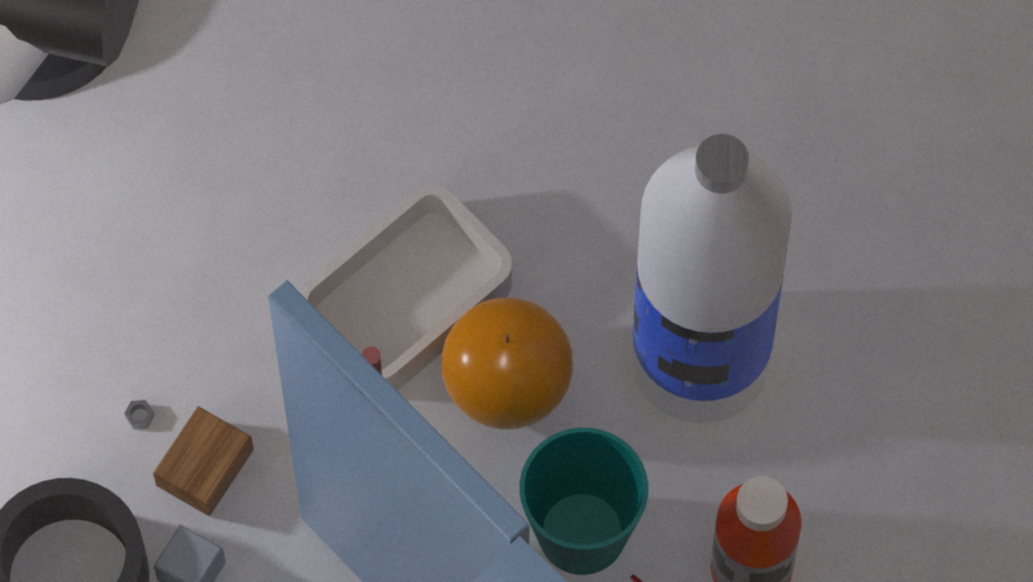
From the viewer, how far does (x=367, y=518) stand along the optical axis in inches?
96.01

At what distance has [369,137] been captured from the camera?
2.693 metres

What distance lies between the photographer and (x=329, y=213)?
267.3 centimetres

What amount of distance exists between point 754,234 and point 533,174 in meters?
0.323

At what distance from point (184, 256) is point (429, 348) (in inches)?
6.91

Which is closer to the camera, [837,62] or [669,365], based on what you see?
[669,365]

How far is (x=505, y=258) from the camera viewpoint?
2.626 metres

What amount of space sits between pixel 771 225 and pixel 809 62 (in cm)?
33.8

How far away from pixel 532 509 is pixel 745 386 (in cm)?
15.6

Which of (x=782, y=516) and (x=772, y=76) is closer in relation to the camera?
(x=782, y=516)

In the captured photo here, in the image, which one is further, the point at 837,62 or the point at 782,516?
the point at 837,62

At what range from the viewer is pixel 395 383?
102.87 inches

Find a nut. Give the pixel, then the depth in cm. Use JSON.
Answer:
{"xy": [136, 406], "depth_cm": 261.8}

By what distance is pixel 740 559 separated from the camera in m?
2.497

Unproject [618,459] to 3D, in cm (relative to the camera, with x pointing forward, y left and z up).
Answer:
(254.0, -6.2, -10.3)

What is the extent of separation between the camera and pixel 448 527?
7.508ft

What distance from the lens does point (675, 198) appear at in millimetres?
2386

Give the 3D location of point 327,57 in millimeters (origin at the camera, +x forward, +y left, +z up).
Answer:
(2715, 123, 152)
